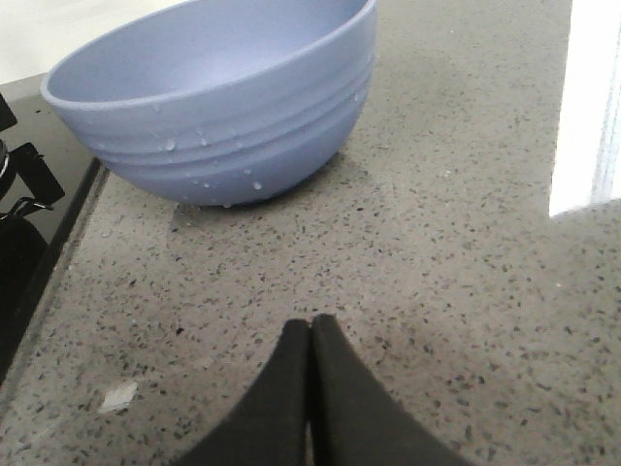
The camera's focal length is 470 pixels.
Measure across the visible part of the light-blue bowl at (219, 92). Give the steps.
Real size ~ 12.3 cm
Opposite edges: (49, 103), (364, 103)
Apparent size = 364 - 49 = 315 px
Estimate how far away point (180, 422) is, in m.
0.145
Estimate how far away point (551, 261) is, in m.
0.163
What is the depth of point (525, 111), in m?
0.244
